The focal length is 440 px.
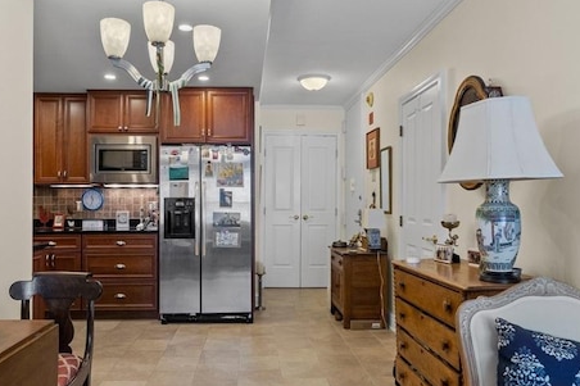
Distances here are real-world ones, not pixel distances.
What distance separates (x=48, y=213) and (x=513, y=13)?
15.5ft

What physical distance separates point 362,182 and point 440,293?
10.9 feet

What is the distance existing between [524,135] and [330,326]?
9.77ft

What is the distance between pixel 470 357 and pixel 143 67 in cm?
356

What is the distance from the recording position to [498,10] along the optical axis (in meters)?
2.65

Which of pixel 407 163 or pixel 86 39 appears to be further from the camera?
pixel 407 163

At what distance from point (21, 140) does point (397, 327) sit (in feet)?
8.25

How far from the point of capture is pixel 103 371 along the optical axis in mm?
3033

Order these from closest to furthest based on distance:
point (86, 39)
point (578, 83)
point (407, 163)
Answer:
point (578, 83)
point (86, 39)
point (407, 163)

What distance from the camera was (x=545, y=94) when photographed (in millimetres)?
2233

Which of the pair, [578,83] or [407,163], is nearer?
[578,83]

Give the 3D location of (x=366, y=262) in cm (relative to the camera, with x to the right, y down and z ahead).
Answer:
(73, 67, 429)

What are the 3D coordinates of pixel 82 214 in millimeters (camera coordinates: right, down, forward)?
(-2370, 251, 4939)

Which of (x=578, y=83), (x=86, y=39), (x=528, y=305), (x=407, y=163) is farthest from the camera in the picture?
(x=407, y=163)

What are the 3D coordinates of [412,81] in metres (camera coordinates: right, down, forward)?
(1.05, -0.96, 3.92)

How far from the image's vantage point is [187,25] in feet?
9.84

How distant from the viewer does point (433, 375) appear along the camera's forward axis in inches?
87.2

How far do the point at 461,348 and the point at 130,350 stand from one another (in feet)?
9.33

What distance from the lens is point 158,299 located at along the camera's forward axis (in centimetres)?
445

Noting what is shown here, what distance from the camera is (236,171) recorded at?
4.44m

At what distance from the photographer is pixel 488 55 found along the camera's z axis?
9.03 ft

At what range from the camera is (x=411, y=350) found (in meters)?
2.53

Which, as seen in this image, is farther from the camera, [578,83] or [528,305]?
[578,83]
